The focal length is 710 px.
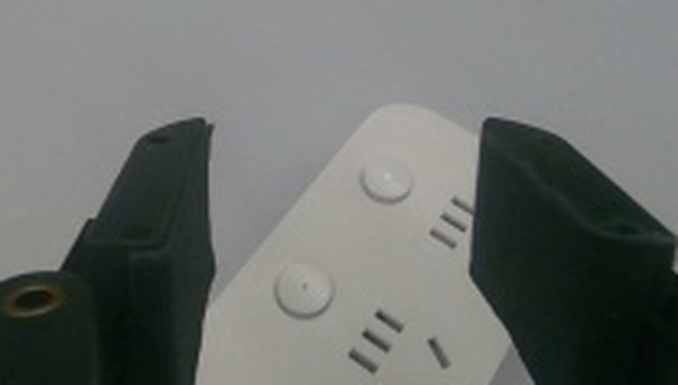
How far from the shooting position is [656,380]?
0.250 ft

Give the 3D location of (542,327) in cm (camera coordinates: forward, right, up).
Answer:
(8.7, 2.3, -1.6)

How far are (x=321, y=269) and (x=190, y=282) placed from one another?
0.112 m

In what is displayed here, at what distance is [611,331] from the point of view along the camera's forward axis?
0.077 m

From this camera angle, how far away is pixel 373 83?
10.63 inches

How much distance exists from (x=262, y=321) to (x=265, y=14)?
143mm

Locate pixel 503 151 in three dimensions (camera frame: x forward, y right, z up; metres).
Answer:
(0.093, 0.021, 0.005)

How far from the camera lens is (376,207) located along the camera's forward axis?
0.205m

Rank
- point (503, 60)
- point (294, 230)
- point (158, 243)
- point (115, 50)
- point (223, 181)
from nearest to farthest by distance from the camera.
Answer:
1. point (158, 243)
2. point (294, 230)
3. point (223, 181)
4. point (115, 50)
5. point (503, 60)

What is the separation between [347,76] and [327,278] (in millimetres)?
105

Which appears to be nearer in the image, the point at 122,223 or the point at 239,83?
the point at 122,223

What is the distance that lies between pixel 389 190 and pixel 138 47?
119mm

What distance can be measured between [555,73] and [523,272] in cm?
21.4

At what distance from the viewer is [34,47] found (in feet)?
0.831

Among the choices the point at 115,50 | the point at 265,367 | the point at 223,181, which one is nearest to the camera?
the point at 265,367

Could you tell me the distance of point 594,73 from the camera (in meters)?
0.290

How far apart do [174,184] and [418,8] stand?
23.3cm

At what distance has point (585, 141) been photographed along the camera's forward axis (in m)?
0.272

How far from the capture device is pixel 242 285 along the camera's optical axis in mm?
186

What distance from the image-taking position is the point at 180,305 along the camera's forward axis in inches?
2.93

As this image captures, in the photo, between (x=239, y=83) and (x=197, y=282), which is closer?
(x=197, y=282)

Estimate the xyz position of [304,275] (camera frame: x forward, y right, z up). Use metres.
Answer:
(0.189, -0.009, -0.022)

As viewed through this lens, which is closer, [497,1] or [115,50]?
[115,50]
